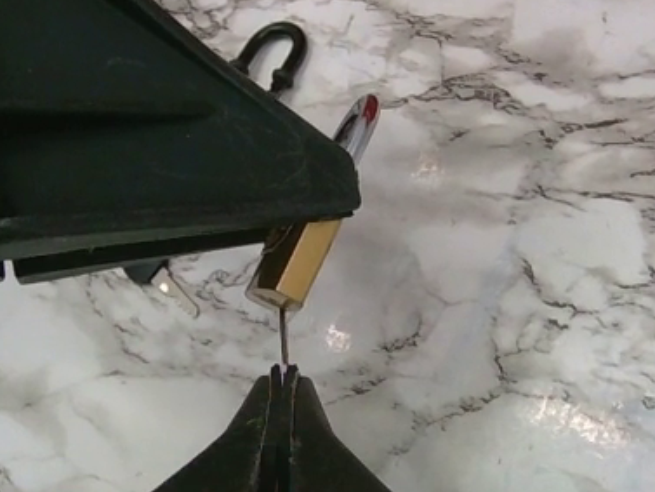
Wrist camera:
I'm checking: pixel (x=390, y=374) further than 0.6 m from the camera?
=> no
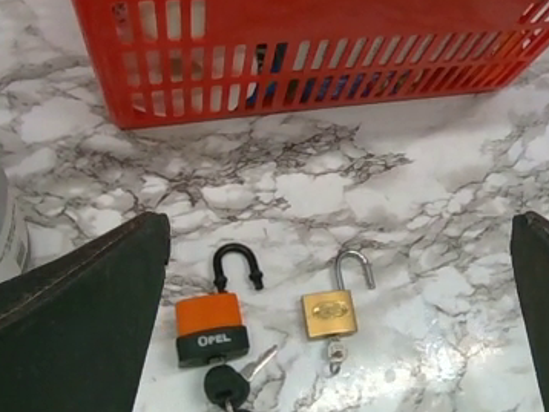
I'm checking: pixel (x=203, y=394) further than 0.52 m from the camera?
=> no
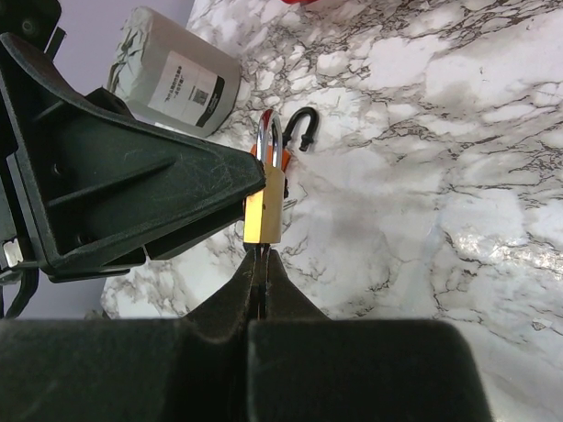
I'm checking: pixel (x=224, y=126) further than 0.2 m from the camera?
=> yes
